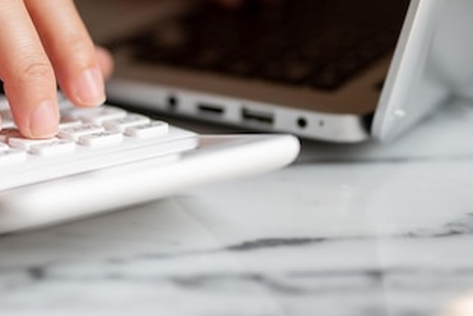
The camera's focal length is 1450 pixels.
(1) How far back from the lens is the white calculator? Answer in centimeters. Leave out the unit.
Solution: 37.5
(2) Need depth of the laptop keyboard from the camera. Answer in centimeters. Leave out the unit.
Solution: 57.2
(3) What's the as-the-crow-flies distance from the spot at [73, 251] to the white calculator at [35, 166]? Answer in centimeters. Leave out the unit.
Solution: 2.4
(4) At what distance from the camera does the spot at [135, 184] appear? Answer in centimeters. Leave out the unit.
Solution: 35.5
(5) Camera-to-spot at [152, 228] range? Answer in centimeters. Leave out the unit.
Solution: 38.9
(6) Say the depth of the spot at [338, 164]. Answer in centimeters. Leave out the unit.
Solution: 43.7
